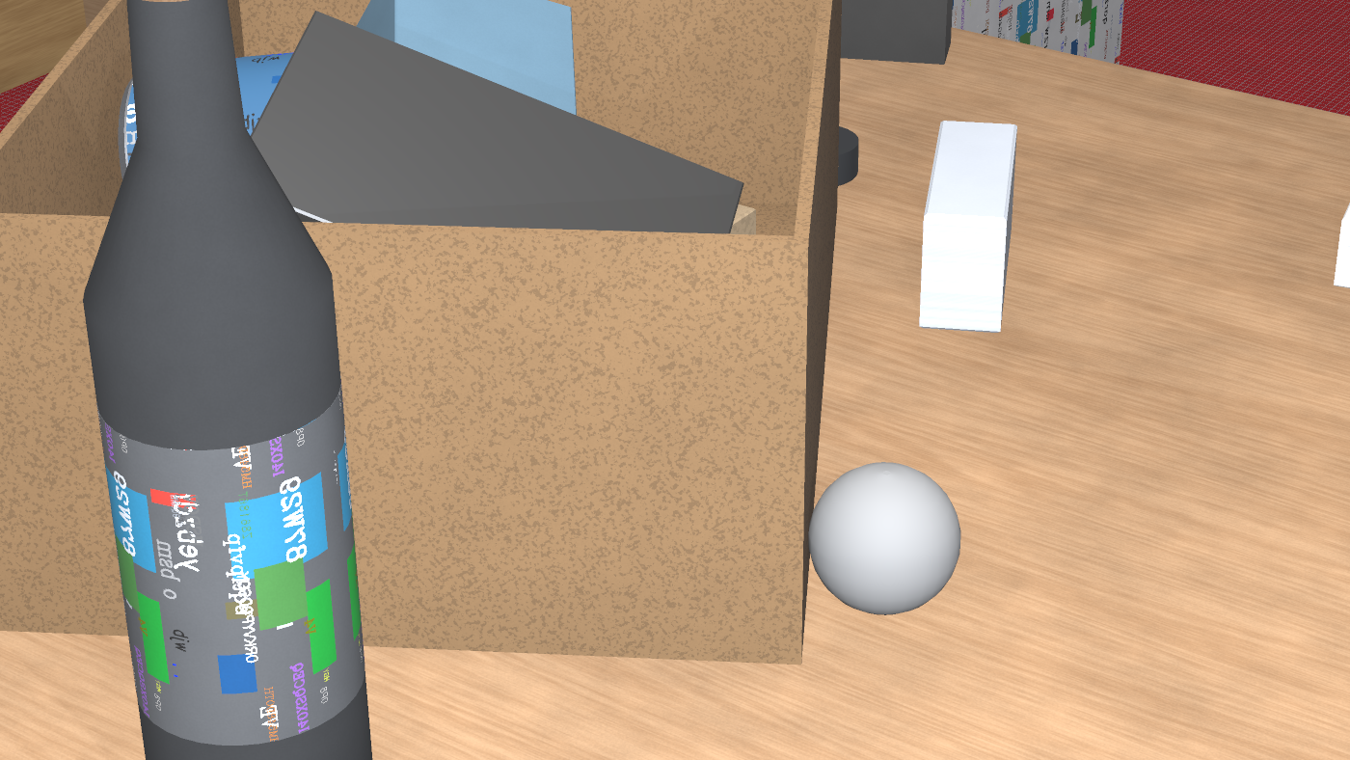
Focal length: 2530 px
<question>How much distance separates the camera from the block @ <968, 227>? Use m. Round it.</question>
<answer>1.13</answer>
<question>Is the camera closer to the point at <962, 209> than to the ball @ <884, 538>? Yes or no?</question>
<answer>no</answer>
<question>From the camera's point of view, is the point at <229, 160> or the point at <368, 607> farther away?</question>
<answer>point at <368, 607></answer>
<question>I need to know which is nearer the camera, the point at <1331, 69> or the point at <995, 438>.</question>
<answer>point at <995, 438></answer>
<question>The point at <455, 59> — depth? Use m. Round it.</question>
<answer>1.11</answer>
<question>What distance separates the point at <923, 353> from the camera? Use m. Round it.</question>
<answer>1.13</answer>
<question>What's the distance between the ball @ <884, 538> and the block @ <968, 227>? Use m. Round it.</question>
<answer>0.25</answer>
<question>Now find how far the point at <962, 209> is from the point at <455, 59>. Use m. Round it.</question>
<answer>0.23</answer>
